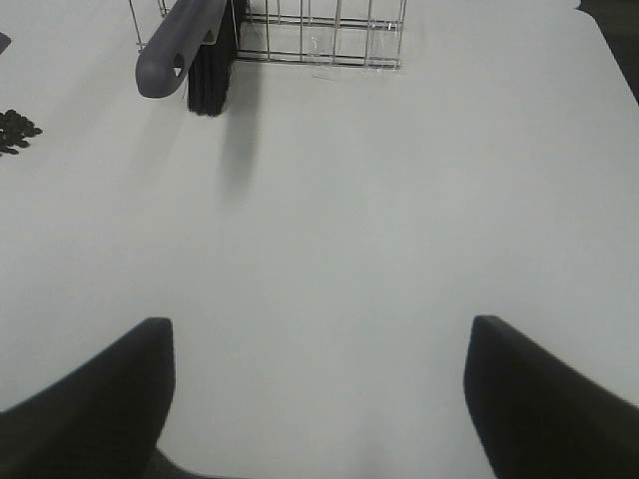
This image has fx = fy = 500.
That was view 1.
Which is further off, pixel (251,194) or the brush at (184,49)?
pixel (251,194)
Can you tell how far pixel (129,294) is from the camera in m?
0.386
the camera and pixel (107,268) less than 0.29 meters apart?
No.
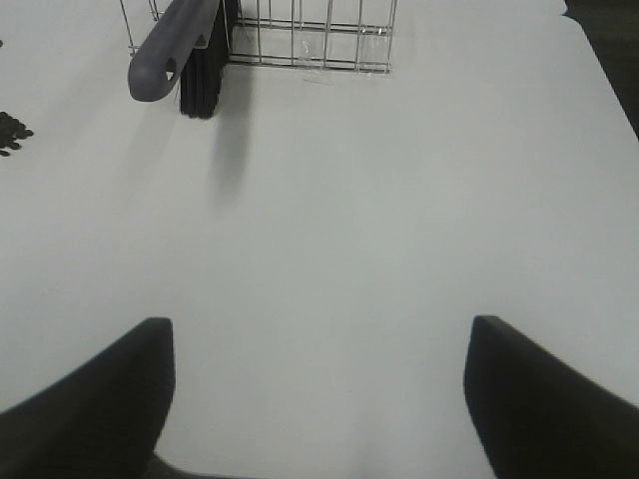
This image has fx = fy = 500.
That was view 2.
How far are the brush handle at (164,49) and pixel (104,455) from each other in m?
0.325
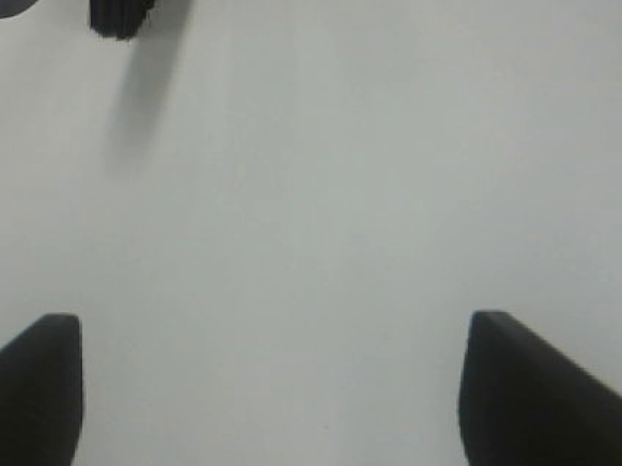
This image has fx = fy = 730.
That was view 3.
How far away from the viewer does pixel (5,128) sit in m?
0.447
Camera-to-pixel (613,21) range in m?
0.528
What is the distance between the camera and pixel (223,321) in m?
0.383
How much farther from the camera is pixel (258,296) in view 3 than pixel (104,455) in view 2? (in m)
0.308
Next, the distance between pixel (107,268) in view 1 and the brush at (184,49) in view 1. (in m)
0.180
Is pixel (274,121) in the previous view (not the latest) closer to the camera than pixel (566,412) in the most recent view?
No.
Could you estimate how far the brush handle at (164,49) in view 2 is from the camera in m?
0.356
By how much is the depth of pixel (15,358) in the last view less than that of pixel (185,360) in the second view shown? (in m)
0.260
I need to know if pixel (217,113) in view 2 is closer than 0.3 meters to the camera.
No.
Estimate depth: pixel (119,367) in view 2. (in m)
0.091
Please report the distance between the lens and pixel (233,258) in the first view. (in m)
0.408
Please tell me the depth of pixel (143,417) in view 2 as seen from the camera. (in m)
0.100
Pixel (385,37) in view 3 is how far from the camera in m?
0.510
